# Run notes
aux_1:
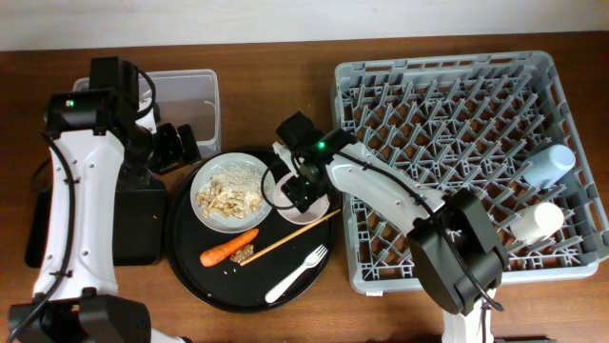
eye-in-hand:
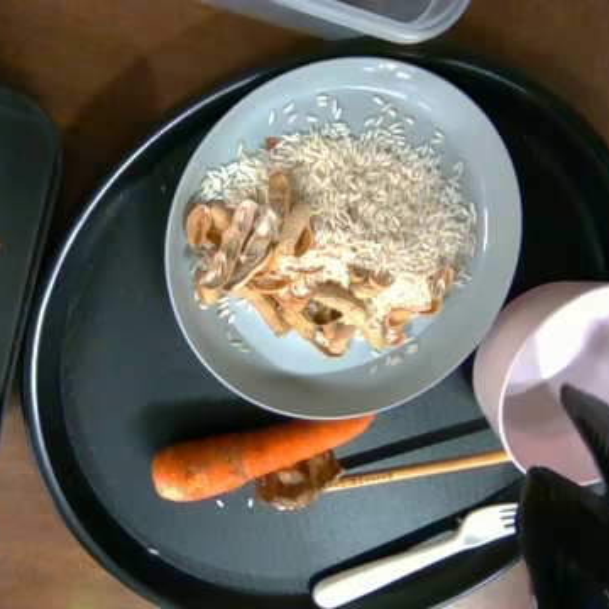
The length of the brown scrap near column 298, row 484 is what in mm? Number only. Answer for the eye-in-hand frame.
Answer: 50
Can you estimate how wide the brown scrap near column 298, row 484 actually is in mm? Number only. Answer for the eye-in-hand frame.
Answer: 24
